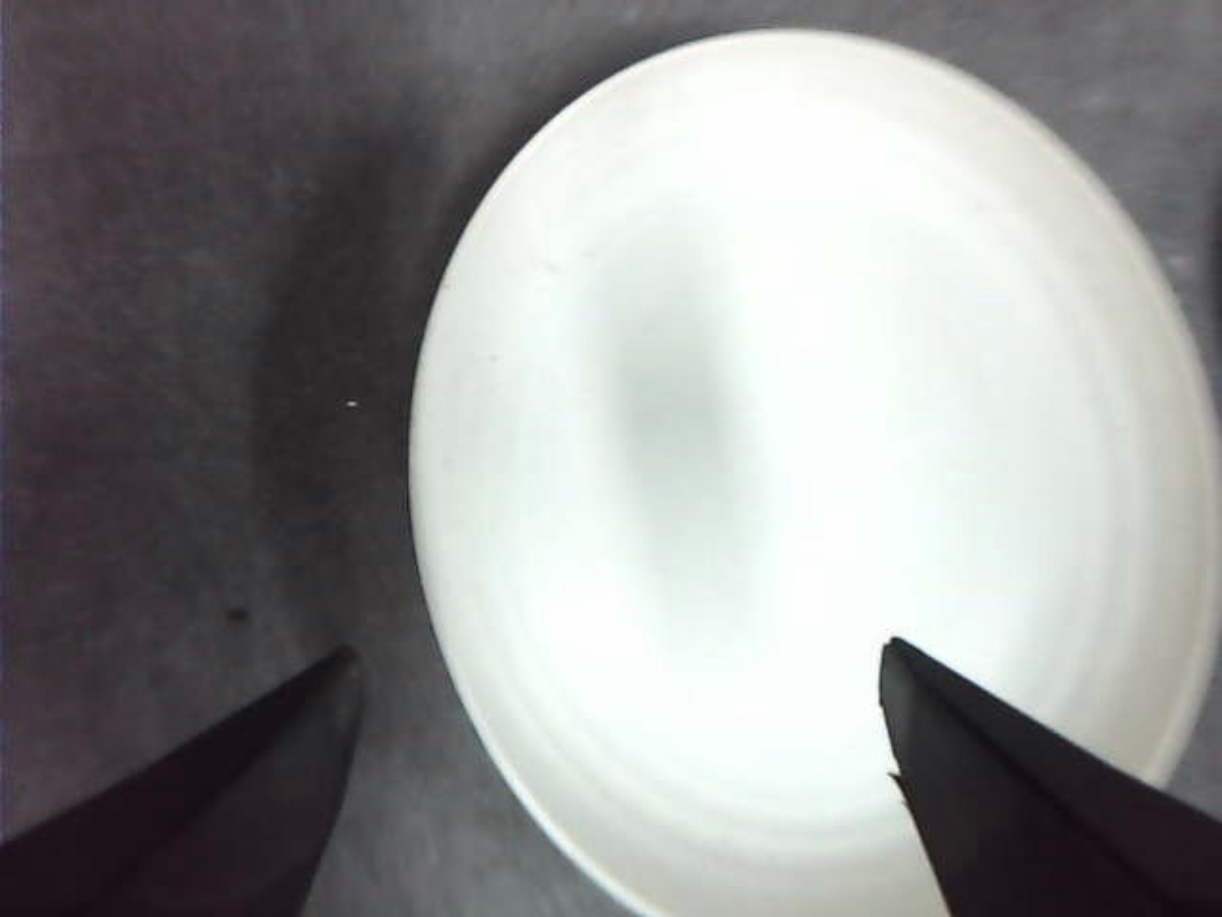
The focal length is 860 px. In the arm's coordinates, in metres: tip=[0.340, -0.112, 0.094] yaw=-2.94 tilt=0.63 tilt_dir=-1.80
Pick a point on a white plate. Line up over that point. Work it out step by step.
White plate: pixel (808, 367)
Going straight down, the gripper lands at: (544, 658)
Offset right in the image ≈ 0.068 m
Offset up in the image ≈ 0.072 m
Image right, in the arm's axes = (cos(yaw), sin(yaw)) = (cos(-2.94), sin(-2.94)) = (-0.980, -0.200)
Image up, in the arm's axes = (-sin(yaw), cos(yaw)) = (0.200, -0.980)
Move = offset right × image right + offset up × image up = 0.068 × (-0.980, -0.200) + 0.072 × (0.200, -0.980) = (-0.052, -0.084) m
Target = tip + move = (0.340, -0.112) + (-0.052, -0.084) = (0.288, -0.196) m
Length of the move = √((-0.052)² + (-0.084)²) = 0.099 m
Lined up before moving (within 0.02 m)? 0.099 ≥ 0.02, so no
